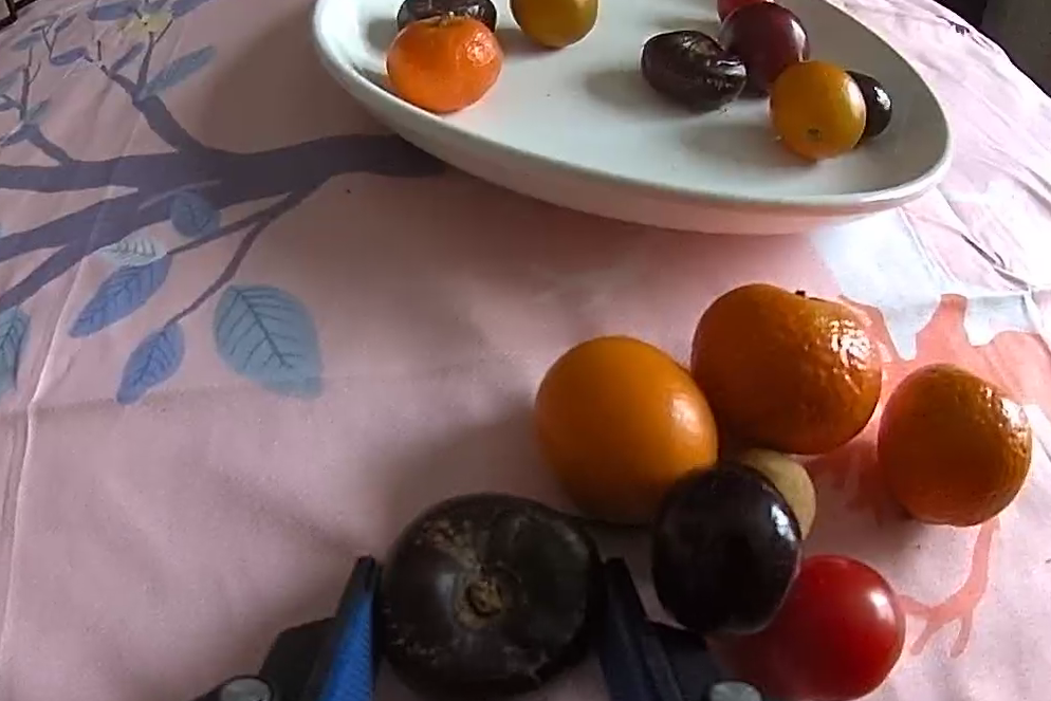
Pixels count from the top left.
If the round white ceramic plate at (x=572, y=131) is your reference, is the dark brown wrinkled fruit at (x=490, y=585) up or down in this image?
down

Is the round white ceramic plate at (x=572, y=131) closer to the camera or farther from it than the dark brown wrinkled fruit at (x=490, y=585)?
farther

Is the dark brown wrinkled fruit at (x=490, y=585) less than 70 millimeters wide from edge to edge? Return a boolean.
true

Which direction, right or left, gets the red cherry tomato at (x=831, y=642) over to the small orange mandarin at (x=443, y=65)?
left

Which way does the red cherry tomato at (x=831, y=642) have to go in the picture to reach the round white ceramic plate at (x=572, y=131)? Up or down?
up

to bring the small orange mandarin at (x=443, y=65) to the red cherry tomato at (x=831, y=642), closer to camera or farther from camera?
closer

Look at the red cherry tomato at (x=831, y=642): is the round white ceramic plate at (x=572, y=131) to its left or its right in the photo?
left

